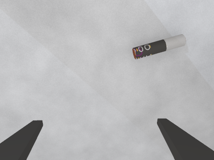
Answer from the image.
### What depth would a depth sensor at the camera report for the battery at pixel (159,46)?
13.0cm

### How far back from the lens is the surface at (80,58)?
14.0cm

### Which is farther from the spot the photo was taken from, the surface at (49,5) or the surface at (14,115)?
the surface at (14,115)

### closer one? the surface at (6,50) / the surface at (58,117)
the surface at (6,50)

### What's the distance to the surface at (72,94) from the camera position?
15.3cm

